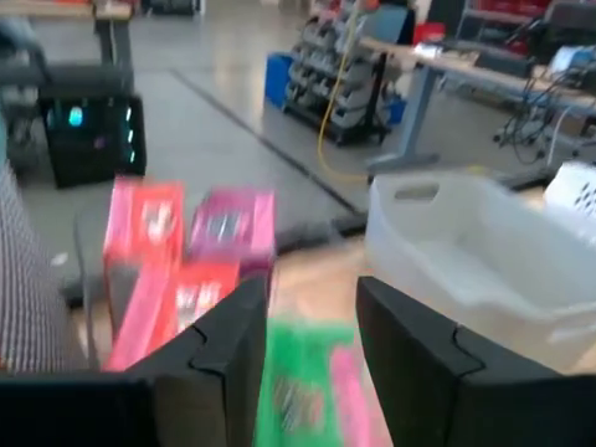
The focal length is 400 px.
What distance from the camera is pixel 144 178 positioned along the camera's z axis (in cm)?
233.3

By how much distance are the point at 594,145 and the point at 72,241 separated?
13.480 feet

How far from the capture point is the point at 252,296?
9.1 cm

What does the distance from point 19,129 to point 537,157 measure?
361.3cm

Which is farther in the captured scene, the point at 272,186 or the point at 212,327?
the point at 272,186

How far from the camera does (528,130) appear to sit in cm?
340.3

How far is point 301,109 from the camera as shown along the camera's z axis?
3444 millimetres

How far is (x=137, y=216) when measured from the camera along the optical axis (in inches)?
8.31

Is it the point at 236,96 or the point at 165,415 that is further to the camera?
the point at 236,96

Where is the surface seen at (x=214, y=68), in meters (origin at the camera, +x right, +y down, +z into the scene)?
(-0.983, -1.802, 4.646)

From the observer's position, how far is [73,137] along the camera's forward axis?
201.1 centimetres

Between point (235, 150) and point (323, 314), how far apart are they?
8.501 ft

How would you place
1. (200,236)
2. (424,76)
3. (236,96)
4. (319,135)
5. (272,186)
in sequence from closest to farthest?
(200,236)
(272,186)
(424,76)
(319,135)
(236,96)

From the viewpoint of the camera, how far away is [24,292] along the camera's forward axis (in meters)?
0.137

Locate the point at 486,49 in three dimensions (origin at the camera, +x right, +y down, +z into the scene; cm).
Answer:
(102.5, -95.4, 224.6)

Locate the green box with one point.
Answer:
[304,371]

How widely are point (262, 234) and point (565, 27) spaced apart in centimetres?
392.7

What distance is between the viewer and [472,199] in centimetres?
43.6
